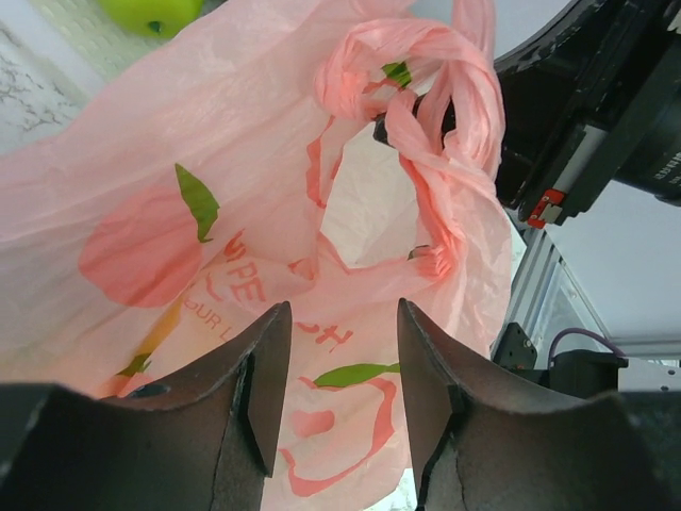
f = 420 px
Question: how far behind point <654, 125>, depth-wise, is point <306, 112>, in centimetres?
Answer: 5.6 centimeters

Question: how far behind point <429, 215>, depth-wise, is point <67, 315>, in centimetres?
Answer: 3.7 centimeters

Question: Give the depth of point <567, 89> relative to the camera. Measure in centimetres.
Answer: 16.3 centimeters

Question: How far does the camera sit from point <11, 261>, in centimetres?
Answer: 18.3 centimeters

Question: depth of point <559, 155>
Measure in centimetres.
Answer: 16.5 centimeters

